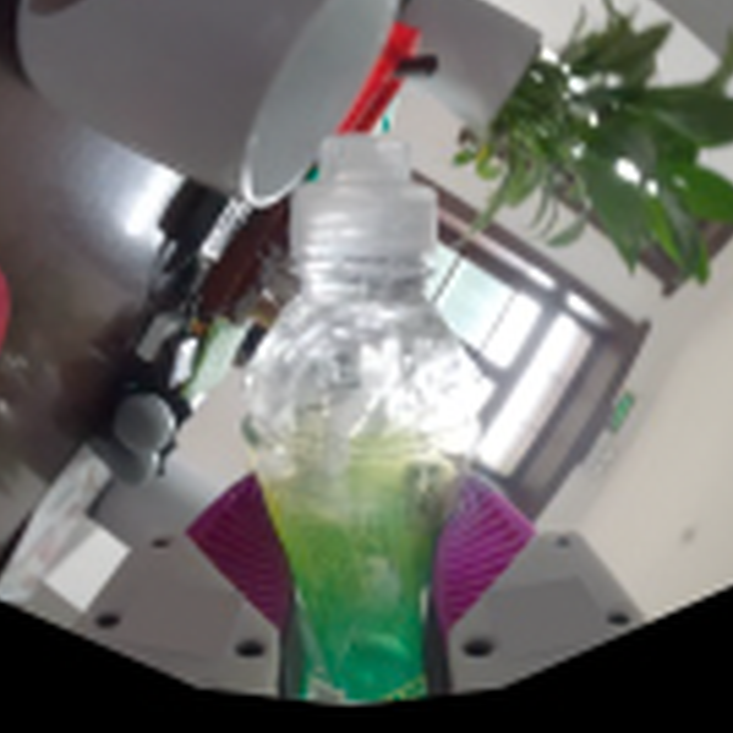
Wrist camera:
Prompt: how about the leafy green plant located at column 615, row 144, is it farther than 78 centimetres from the camera
Return JSON.
Response: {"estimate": false}

Prompt: how about the spot at column 73, row 434, is it farther than 25 centimetres from the camera
Return JSON.
Response: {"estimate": true}

Prompt: how about the white cup located at column 243, row 24, is it farther than 11 centimetres from the camera
Return JSON.
Response: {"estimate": false}

Prompt: how about the dark counter located at column 41, row 237, is it farther than 30 centimetres from the camera
Return JSON.
Response: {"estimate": false}

Prompt: how about the spot at column 653, row 538, is it farther than 530 centimetres from the camera
Return JSON.
Response: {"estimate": false}

